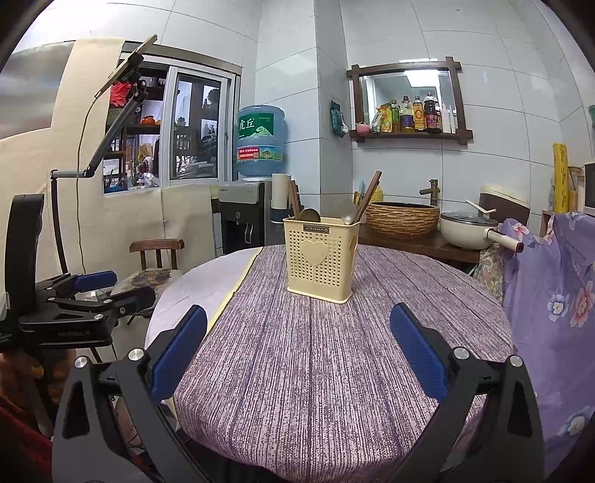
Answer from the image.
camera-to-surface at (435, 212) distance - 89.8 centimeters.
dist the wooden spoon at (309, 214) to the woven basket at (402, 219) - 60.0 centimeters.
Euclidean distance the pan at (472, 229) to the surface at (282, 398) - 86.1 centimeters.
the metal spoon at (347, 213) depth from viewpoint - 42.3 centimeters.
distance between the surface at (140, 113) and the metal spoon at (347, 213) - 130.4 centimeters.
